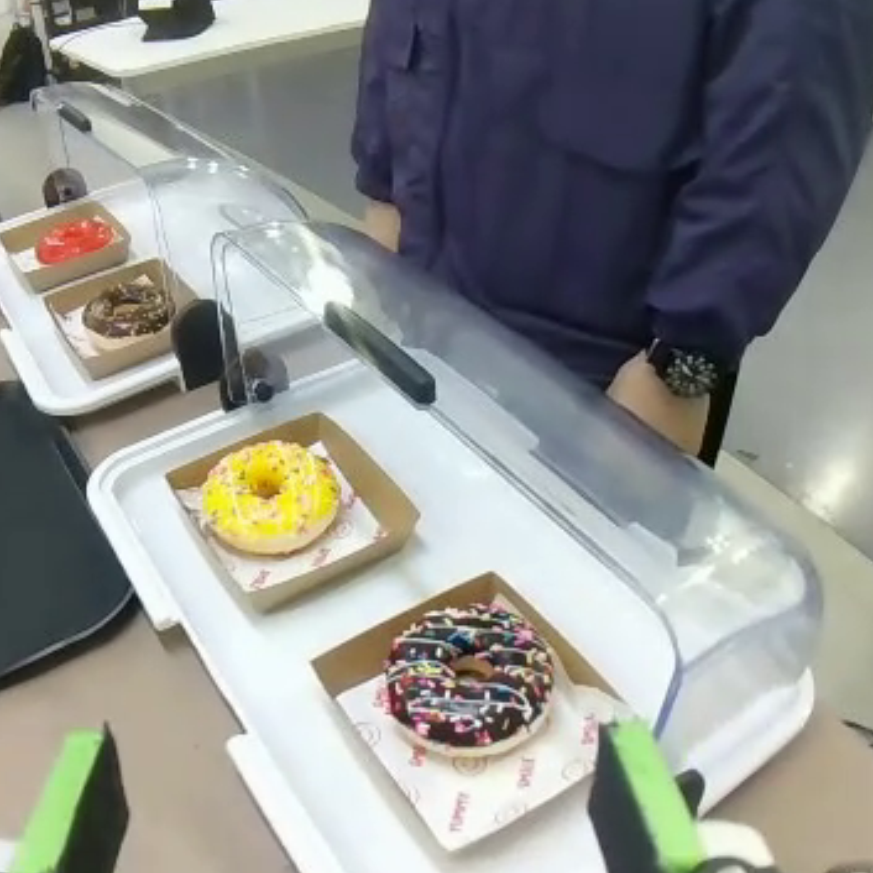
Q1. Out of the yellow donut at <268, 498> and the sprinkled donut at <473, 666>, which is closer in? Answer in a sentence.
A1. It looks like the sprinkled donut is nearer.

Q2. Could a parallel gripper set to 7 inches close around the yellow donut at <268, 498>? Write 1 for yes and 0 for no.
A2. 1

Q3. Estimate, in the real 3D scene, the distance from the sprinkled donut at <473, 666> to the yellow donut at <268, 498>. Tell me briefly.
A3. Straight line: 7.6 inches.

